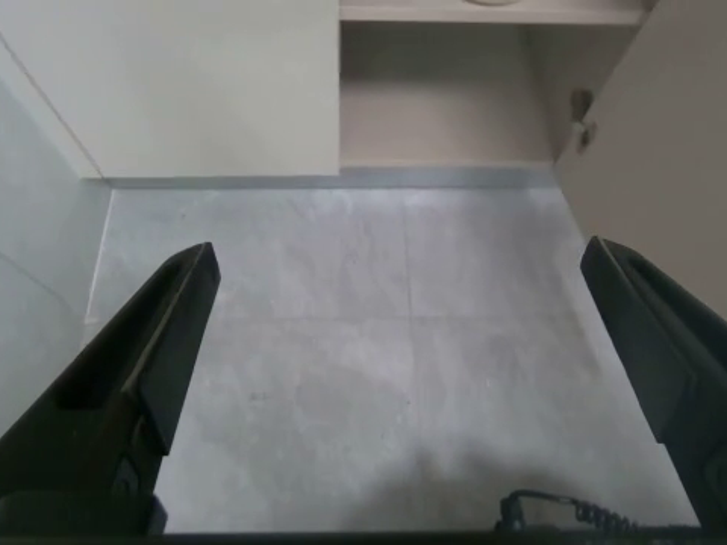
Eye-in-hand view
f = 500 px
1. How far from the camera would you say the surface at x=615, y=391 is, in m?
0.787 metres
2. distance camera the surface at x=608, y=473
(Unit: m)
0.733 metres
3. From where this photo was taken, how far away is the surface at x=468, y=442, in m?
0.741 metres
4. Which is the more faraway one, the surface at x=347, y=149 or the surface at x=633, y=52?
the surface at x=347, y=149
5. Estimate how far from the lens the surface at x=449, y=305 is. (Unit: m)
0.839 metres
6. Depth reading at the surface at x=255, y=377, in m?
0.768 metres
